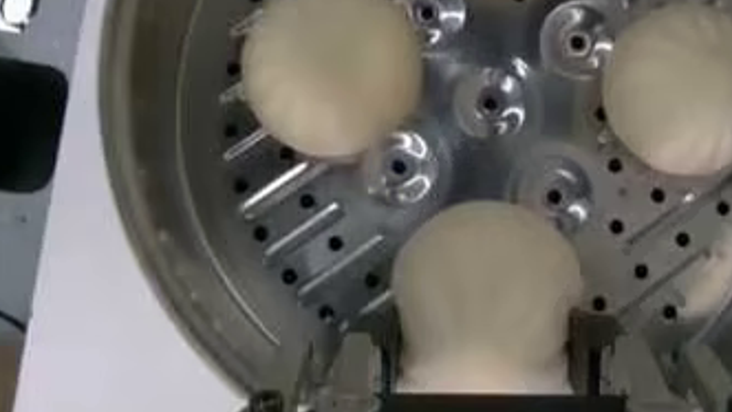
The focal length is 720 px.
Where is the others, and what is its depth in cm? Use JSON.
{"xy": [334, 67], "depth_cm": 28.7}
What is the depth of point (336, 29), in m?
0.289
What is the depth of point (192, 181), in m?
0.316
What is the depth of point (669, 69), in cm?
29.7
